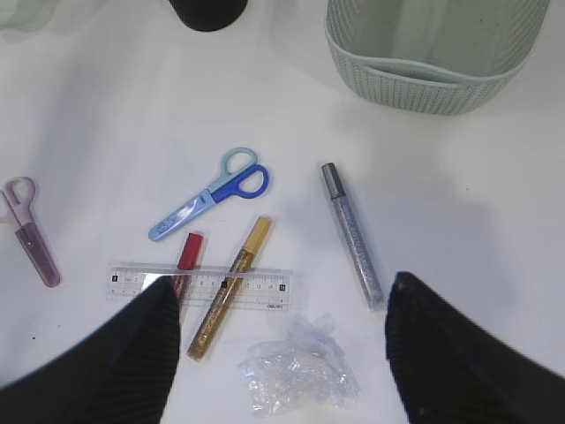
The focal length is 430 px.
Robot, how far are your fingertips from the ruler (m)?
Roughly 0.268m.
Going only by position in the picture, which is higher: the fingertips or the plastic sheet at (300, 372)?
The fingertips.
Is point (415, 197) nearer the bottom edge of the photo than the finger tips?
No.
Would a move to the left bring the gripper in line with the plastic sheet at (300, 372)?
No.
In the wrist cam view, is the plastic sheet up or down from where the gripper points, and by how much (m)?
Down 0.201m.
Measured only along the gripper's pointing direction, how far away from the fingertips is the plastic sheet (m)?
Roughly 0.159m.
